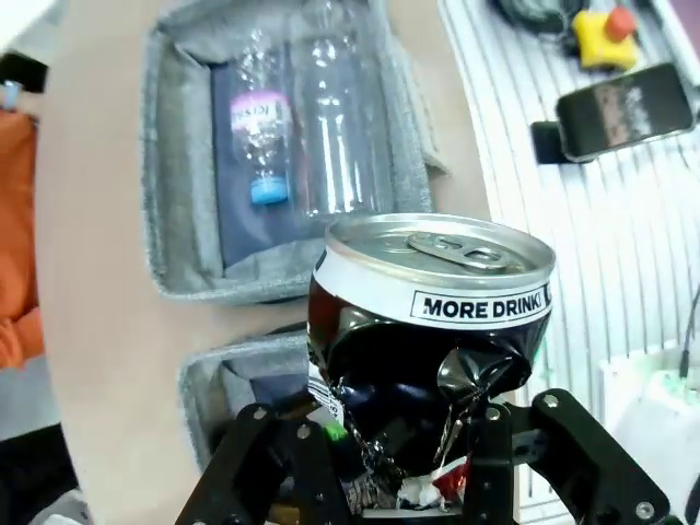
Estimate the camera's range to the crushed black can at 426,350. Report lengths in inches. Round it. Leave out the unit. 4
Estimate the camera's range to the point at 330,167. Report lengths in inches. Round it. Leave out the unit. 13
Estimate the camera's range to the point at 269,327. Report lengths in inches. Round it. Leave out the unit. 15
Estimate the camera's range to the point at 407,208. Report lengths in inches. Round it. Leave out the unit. 11
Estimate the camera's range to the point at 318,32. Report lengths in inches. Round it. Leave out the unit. 14
